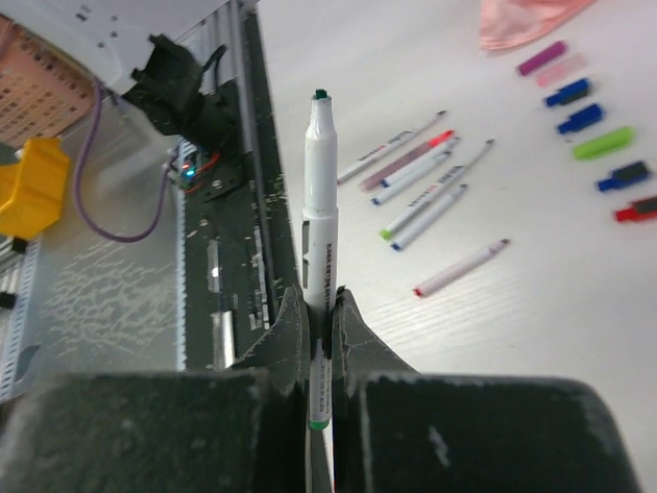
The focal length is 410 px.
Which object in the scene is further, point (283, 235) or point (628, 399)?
point (283, 235)

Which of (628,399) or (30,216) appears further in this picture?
(30,216)

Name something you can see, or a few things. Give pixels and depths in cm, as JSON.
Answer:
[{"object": "white pen", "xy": [321, 195], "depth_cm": 10.7}]

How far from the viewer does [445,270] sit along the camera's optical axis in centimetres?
34.9

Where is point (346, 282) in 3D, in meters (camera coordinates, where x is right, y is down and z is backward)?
(0.018, 0.035, -0.395)

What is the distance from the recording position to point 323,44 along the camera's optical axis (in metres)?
0.544

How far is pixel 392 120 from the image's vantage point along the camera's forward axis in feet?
1.441

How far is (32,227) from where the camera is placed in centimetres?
71.4

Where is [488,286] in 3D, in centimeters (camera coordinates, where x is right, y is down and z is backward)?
(13.0, 3.2, -33.0)

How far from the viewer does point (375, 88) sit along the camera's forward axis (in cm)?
46.8

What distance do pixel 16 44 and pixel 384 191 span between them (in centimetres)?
71.1

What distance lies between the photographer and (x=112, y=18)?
0.406m

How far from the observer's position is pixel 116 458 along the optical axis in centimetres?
3.1

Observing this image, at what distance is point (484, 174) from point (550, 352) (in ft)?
0.529

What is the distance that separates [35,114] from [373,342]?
94.7 centimetres

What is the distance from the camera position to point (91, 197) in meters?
0.690

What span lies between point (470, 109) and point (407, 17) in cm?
17.3
